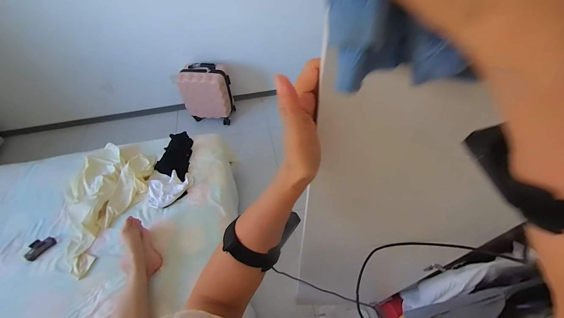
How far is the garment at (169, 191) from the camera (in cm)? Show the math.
Edge pixels: (147, 184), (192, 184)
Physical size: about 21.5 cm
Size in the image = 192 - 147 = 45 px
Focal length: about 240 px
Depth = focal length * physical size / size in the image = 240 * 21.5 / 45 = 114.7 cm
